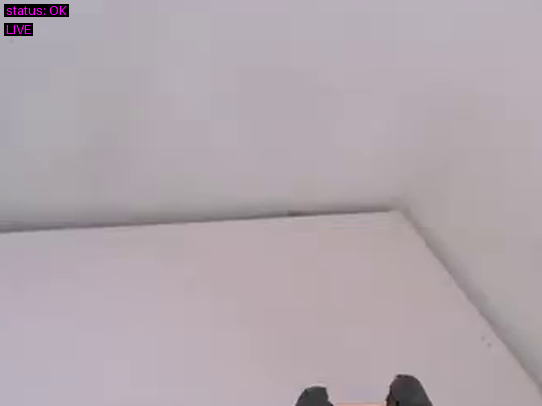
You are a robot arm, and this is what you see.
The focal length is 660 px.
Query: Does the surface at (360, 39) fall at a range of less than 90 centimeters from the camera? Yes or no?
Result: yes
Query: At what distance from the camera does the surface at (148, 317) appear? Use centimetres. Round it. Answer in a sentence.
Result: That's 63 centimeters.
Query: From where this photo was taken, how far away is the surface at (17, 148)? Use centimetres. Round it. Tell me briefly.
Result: Looks like 57 centimeters.
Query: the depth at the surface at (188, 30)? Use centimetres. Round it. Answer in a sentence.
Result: That's 56 centimeters.
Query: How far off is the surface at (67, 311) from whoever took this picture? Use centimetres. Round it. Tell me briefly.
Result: 59 centimeters, roughly.
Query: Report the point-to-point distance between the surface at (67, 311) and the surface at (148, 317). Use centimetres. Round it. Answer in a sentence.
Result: That's roughly 7 centimeters.
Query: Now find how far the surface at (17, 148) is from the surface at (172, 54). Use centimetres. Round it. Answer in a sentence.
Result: I'd say 15 centimeters.
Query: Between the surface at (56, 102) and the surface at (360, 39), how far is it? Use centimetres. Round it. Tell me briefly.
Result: ~31 centimeters
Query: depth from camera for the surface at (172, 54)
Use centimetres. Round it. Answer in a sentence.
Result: The surface at (172, 54) sits about 58 centimeters away.
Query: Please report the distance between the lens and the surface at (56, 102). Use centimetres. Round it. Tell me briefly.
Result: 55 centimeters or so.
